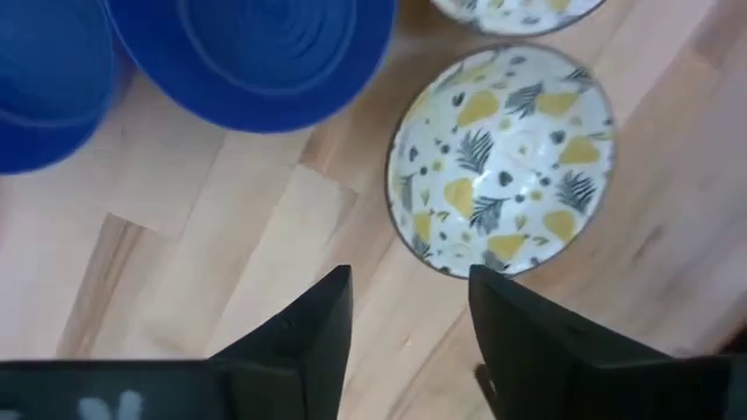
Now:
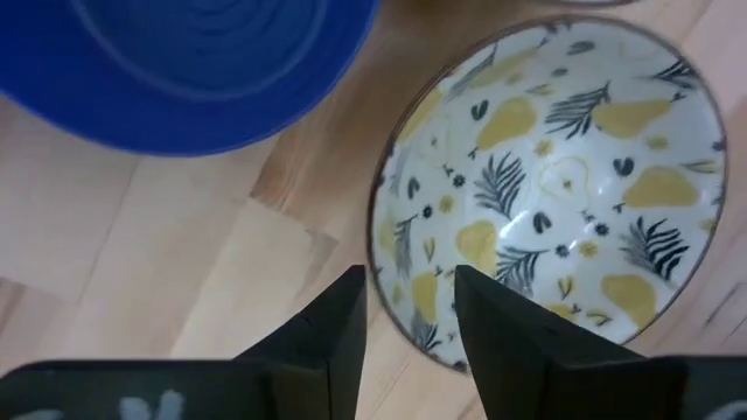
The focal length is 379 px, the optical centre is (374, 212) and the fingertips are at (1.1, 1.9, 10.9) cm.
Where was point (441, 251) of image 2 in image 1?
[433, 199]
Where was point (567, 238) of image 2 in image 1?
[523, 189]
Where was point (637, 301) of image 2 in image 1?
[564, 228]
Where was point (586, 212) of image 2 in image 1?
[535, 170]
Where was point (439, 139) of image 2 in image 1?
[430, 120]
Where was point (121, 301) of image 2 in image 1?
[208, 239]
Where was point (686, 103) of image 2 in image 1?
[587, 94]
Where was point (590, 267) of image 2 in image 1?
[536, 208]
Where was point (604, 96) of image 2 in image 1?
[540, 89]
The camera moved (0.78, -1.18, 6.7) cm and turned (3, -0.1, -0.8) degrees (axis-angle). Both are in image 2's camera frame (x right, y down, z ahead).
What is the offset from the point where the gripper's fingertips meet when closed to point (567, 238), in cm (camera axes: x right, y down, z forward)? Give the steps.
Match in image 1: (523, 189)
Lens distortion: small
Corrected for the turn = (523, 189) rotated by (-3, 0.1, 0.8) degrees = (524, 211)
Shift in x = 524 - 567 = -43 px
Pixels from centre = 524 - 374 = 150 px
Depth = (focal length * move right - pixels from centre * move ahead) / shift = (379 * 0.78 - 150 * 6.7) / (-43) = (295.62 - 1005) / (-43) = -709.38 / (-43) = 16.5 cm
Right of the camera = (x - centre x) * depth / focal length = (567 - 374) * 16.5 / 379 = 8.4 cm
Down from the camera = (y - centre y) * depth / focal length = (238 - 212) * 16.5 / 379 = 1.1 cm
From the fingertips = (right, down, depth) - fingertips = (8.4, 1.1, 16.5) - (1.1, 1.9, 10.9) = (7.3, -0.8, 5.6) cm
Would closing now pinch that exact spot? no
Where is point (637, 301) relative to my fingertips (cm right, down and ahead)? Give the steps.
Match in image 1: (564, 228)
Lens distortion: small
Corrected for the turn = (564, 228) rotated by (-3, 0.1, 0.8) degrees = (565, 251)
Shift in x = 565 - 637 = -72 px
Pixels from centre = 565 - 374 = 191 px
Depth = (focal length * move right - pixels from centre * move ahead) / shift = (379 * 0.78 - 191 * 6.7) / (-72) = (295.62 - 1279.7) / (-72) = -984.08 / (-72) = 13.7 cm
Right of the camera ≈ 9.7 cm
Down from the camera ≈ 3.2 cm
From the fingertips = (right, down, depth) - fingertips = (9.7, 3.2, 13.7) - (1.1, 1.9, 10.9) = (8.6, 1.3, 2.8) cm
Would closing now pinch that exact spot? no
